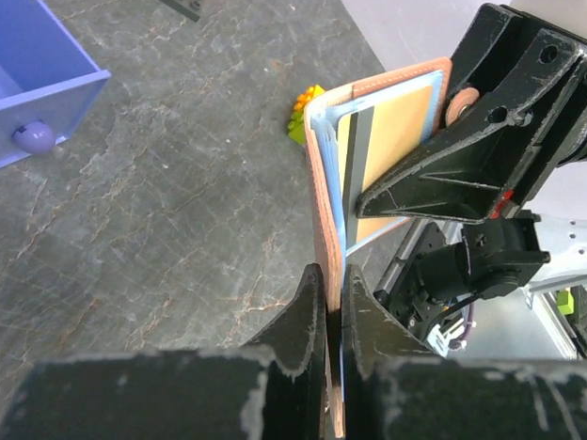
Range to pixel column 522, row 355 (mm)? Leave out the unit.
627
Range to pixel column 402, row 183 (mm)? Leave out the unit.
194
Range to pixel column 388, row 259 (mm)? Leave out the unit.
483
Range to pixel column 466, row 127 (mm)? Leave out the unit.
184
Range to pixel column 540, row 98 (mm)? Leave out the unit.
178
